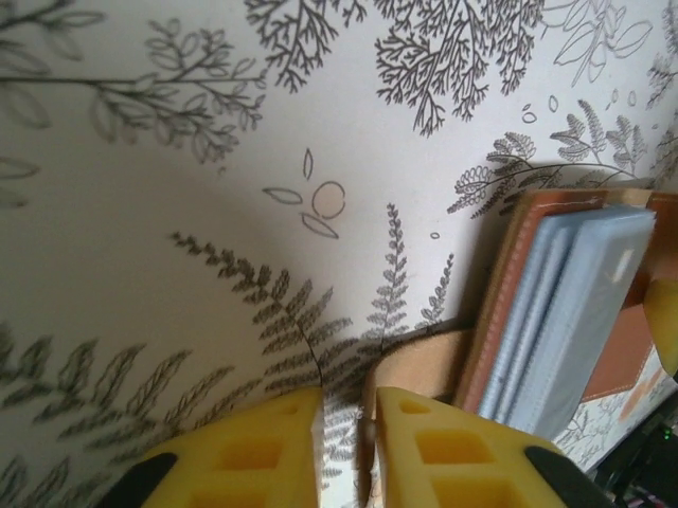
I'm wondering how far the point at (243, 340) is from the reddish-brown leather bifold holder at (506, 307). Measure in cm. Round it. Return JSON. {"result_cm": 7}
Is the distance from the camera to the reddish-brown leather bifold holder at (506, 307) greater than the distance to the point at (319, 194)? Return JSON. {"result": true}
depth of the point at (75, 423)
Measure in cm. Round it. Return JSON. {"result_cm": 6}
If you measured straight from the point at (319, 194) to the point at (424, 16) with a ruler, what would you get? Measure in cm. Round it. Return JSON. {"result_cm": 4}
Give me the depth of the point at (236, 401). Measure in cm. Round it. Return JSON. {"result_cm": 8}
What's the camera's distance to the point at (243, 340)? Measure in cm. Round it. Return JSON. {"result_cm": 8}
Estimate how far from the lens the point at (424, 16) is. Measure in cm. Round it. Return JSON. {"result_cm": 7}
